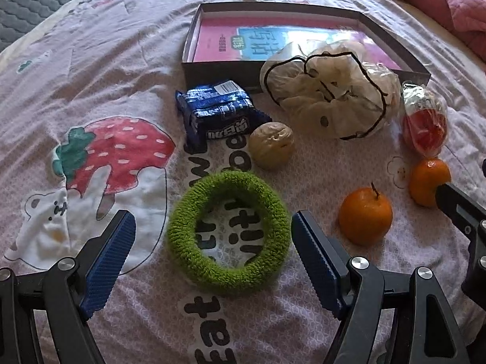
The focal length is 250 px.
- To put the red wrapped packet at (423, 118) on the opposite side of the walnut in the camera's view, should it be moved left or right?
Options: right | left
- left
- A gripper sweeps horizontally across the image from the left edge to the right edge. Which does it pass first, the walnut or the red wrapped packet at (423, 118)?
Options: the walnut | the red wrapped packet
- the walnut
